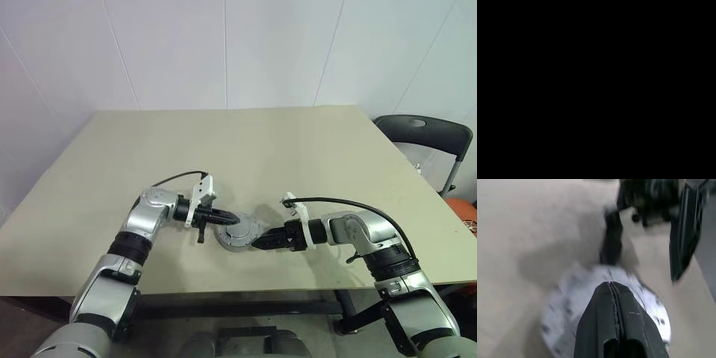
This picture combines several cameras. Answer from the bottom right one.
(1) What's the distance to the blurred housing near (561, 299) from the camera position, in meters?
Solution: Approximately 0.125 meters
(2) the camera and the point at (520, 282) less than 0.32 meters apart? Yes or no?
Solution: Yes
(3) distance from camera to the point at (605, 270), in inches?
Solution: Approximately 5.7 inches
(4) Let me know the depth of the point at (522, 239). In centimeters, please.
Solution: Approximately 18.8 centimeters
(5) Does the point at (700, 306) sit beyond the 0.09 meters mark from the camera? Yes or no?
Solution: Yes
